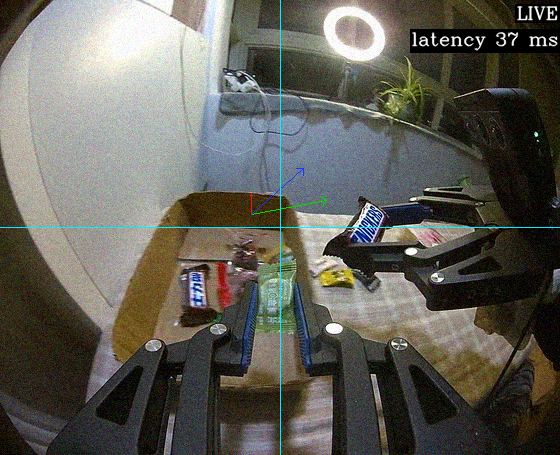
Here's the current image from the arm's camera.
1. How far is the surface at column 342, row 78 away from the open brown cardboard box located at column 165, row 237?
894 mm
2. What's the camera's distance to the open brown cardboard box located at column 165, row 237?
250 mm
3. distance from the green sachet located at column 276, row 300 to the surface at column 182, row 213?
246 mm
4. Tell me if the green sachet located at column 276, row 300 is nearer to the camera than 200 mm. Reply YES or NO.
YES
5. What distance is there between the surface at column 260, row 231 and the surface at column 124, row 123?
271 mm
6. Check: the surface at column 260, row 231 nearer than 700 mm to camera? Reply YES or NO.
YES
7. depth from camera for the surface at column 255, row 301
105 mm
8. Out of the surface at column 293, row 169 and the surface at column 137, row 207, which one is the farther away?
The surface at column 293, row 169
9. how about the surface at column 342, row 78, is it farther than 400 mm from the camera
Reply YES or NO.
YES
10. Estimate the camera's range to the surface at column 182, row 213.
304 mm
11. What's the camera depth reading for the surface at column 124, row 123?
215 mm
